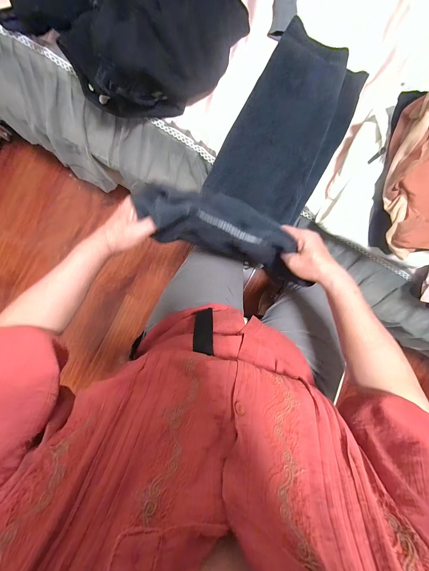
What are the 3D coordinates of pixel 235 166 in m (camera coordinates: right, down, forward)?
(0.046, -0.268, 0.520)

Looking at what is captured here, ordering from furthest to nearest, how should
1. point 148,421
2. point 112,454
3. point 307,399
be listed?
1. point 307,399
2. point 148,421
3. point 112,454

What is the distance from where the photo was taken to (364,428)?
0.941 feet

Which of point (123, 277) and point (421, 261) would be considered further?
point (123, 277)

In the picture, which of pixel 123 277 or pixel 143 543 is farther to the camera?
pixel 123 277

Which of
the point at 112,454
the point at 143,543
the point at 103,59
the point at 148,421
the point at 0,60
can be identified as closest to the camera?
the point at 143,543

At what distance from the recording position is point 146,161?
0.610 metres

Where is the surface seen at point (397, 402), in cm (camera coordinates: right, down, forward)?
(22.8, 14.6, 28.7)

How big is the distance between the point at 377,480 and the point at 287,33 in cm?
76.9

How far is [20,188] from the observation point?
972mm

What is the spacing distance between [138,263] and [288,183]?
0.699 metres

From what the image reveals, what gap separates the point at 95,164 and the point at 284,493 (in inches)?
32.68

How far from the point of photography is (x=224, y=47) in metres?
0.478

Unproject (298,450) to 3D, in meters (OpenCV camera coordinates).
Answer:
(0.080, 0.156, 0.218)

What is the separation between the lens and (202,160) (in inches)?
21.83

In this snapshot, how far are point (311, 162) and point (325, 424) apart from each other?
506mm

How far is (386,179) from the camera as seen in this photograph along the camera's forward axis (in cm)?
45.3

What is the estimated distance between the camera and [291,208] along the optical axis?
0.528m

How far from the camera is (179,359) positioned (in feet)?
0.885

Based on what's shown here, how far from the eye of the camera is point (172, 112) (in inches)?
20.36

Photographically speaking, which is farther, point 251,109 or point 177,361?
point 251,109

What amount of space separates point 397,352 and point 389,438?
0.115 meters

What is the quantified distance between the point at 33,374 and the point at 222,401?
0.206 metres
